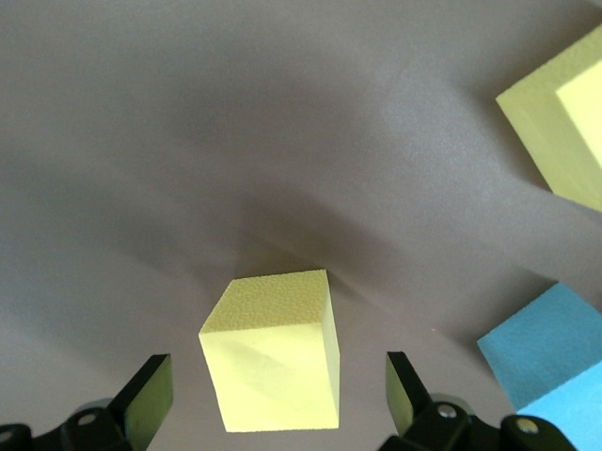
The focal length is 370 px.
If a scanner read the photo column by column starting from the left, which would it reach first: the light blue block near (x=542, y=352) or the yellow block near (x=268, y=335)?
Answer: the yellow block
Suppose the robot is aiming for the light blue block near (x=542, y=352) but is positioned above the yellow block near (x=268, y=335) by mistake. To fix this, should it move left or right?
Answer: right
